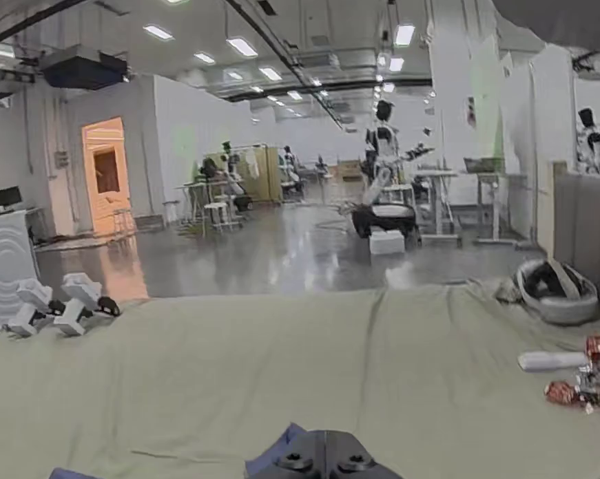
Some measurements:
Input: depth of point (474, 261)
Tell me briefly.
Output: It's about 319 centimetres away.
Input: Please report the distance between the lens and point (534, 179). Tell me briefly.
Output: Maybe 323 centimetres.
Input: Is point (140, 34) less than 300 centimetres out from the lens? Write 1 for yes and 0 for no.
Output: 0
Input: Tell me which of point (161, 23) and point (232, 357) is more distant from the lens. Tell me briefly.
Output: I think point (161, 23).
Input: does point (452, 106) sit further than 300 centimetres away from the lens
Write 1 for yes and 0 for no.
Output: 1
